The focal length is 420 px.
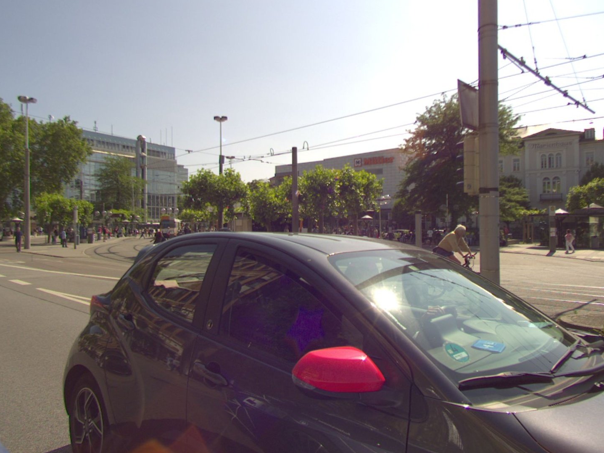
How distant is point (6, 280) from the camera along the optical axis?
1259 cm

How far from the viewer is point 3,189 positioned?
51236 millimetres

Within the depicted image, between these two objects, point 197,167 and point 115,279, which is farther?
point 197,167

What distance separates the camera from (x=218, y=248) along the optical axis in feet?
113

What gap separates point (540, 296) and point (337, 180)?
1398 centimetres

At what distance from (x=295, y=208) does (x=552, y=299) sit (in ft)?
50.9

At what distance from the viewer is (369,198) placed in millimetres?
26421

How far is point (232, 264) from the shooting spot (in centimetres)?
1983

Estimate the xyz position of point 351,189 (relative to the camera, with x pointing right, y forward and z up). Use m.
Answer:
(2.80, 23.69, 2.02)

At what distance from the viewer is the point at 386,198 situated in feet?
92.7

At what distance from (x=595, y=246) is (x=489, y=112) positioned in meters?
30.9

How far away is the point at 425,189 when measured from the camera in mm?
43681

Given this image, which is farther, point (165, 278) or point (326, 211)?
point (326, 211)

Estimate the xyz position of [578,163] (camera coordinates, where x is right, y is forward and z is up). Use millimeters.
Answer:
(40065, 60111, 8896)

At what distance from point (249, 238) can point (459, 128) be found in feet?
84.4

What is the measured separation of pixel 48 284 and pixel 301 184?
596 inches

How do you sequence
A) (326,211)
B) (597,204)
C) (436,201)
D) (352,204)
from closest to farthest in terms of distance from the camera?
(326,211) → (352,204) → (597,204) → (436,201)

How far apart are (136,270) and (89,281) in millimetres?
3960

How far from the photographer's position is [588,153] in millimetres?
59898

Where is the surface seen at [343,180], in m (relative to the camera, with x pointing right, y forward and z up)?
(2.34, 23.49, 2.50)

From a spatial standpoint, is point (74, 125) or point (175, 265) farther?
point (74, 125)

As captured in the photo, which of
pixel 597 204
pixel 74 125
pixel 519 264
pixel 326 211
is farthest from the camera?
pixel 74 125

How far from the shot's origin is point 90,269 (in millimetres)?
17093
